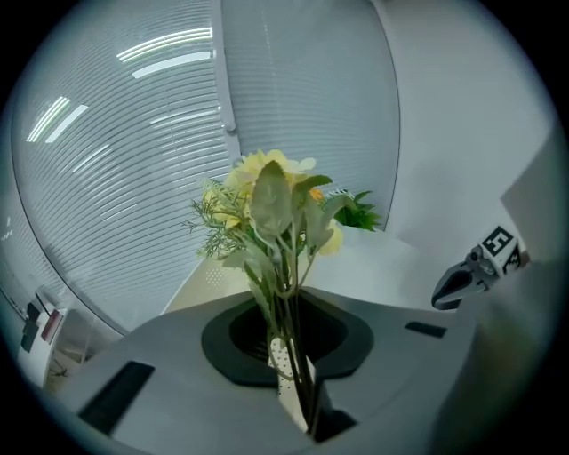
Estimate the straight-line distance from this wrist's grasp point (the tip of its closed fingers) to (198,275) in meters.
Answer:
0.264

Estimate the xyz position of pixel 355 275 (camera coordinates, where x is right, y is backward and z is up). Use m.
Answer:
(0.210, -0.355, -0.149)

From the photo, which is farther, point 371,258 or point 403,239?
point 403,239

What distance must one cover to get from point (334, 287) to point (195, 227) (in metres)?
0.468

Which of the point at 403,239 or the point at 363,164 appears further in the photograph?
the point at 403,239

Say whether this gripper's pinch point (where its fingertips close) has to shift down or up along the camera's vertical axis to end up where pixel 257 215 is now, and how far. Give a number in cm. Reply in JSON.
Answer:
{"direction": "up", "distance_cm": 6.0}

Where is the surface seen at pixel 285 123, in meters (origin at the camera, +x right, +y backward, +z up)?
(0.006, -0.385, 0.342)

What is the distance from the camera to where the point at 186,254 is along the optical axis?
0.416 meters

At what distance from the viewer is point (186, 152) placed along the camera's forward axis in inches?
11.75

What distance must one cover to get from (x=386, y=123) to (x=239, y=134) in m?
0.852

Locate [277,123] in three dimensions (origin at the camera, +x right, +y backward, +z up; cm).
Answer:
(-2.0, -37.7, 33.1)

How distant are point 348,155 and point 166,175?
0.707m

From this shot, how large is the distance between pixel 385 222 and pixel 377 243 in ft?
2.521

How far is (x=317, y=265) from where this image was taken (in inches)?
16.21

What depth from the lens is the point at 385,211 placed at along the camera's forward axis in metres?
0.926

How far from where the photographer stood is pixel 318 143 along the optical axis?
18.36 inches

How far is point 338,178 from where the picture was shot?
57.9 centimetres

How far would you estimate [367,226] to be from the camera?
379 mm

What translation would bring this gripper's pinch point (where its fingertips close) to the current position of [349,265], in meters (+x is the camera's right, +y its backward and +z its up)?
(0.200, -0.279, -0.075)

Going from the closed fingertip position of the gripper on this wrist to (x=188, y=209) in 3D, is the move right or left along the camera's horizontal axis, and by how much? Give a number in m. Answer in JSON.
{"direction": "left", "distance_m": 0.306}

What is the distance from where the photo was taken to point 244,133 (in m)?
0.352

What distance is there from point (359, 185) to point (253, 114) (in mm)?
616

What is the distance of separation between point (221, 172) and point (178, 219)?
204 millimetres

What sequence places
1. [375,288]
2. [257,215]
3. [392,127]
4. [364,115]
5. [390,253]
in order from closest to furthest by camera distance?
1. [257,215]
2. [375,288]
3. [390,253]
4. [364,115]
5. [392,127]

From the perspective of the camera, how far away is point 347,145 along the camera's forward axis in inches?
20.65

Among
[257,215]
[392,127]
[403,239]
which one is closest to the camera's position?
[257,215]

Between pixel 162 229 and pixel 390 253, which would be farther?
pixel 390 253
